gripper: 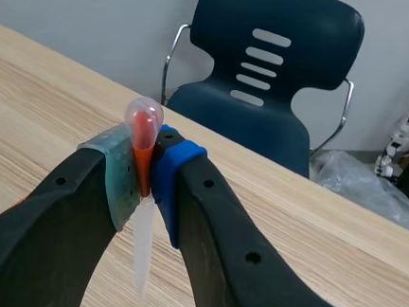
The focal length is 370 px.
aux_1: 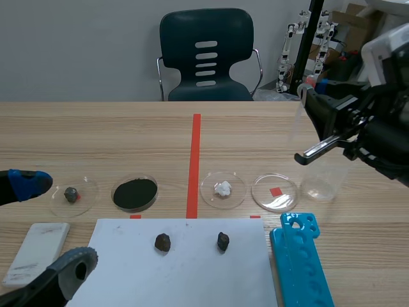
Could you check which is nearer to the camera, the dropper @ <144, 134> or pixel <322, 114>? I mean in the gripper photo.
dropper @ <144, 134>

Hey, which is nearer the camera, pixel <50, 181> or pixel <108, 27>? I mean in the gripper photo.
pixel <50, 181>

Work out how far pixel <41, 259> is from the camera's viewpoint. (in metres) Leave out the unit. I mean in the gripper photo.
0.073

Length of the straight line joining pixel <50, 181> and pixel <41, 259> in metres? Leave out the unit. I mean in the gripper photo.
0.019

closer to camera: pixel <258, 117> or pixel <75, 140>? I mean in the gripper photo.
pixel <75, 140>

